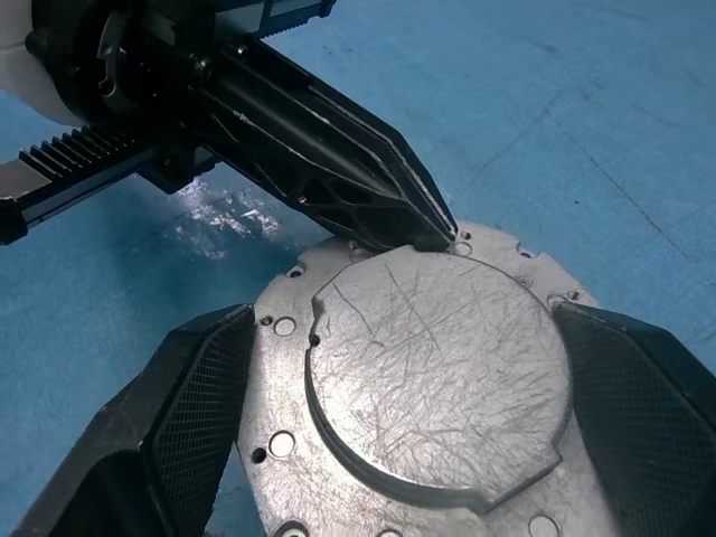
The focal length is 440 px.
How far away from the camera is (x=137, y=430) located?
0.195ft

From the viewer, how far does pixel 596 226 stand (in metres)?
0.17

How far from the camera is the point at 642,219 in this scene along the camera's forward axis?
0.566 ft

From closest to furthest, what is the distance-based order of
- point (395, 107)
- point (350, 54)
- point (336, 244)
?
point (336, 244) < point (395, 107) < point (350, 54)

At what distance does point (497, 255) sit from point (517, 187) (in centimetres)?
8.0

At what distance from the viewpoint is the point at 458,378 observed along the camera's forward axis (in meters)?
0.09

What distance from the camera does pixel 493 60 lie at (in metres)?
0.24

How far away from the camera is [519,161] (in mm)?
192

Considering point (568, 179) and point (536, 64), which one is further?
point (536, 64)

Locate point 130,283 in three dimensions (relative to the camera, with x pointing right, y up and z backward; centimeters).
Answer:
(-8.3, -0.4, -16.4)

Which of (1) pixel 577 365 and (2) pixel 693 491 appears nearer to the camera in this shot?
(2) pixel 693 491

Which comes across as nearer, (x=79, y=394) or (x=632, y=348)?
(x=632, y=348)

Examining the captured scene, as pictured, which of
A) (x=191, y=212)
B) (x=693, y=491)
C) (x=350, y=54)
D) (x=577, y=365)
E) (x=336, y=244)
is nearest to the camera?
(x=693, y=491)

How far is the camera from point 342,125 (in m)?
0.11

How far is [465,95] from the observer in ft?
0.72

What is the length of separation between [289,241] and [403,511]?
11.3 centimetres

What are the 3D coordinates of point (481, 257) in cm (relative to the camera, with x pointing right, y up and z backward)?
(3.4, 0.4, -11.7)

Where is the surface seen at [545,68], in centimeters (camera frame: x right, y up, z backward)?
(10.1, 10.7, -23.0)

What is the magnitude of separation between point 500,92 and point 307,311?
0.579ft

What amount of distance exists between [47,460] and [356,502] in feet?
0.35

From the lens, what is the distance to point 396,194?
0.348 ft

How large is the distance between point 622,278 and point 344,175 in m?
0.12
